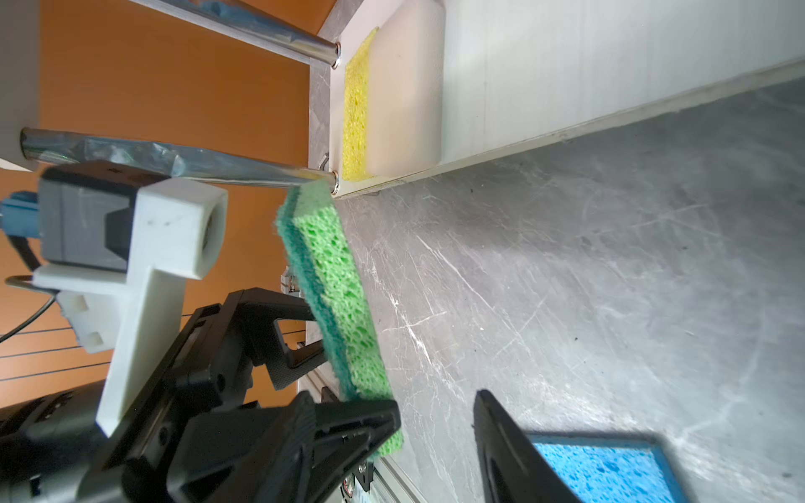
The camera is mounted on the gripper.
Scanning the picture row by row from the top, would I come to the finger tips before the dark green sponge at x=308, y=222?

no

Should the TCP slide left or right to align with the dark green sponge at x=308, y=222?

left

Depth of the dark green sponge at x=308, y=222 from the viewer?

roughly 3.7in

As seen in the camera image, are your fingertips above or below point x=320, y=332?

below

